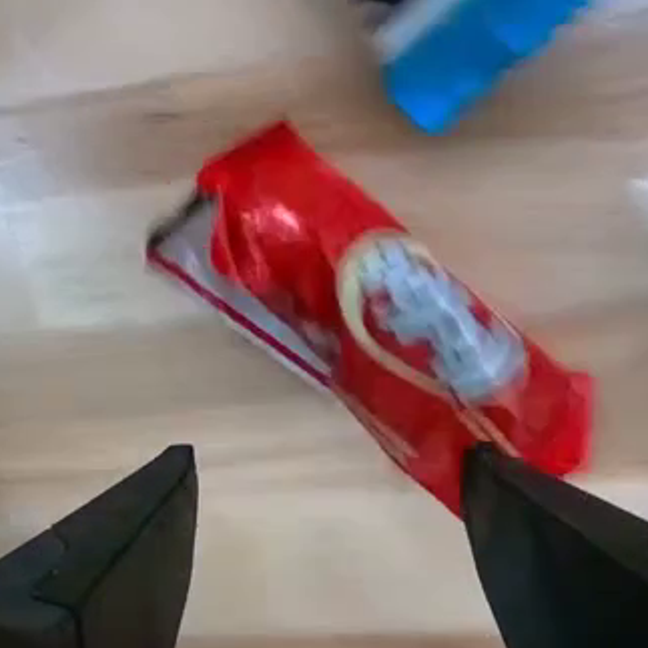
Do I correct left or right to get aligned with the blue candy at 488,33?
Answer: Relative to the end effector, the blue candy at 488,33 falls on the right.
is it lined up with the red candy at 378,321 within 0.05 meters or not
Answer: Yes.
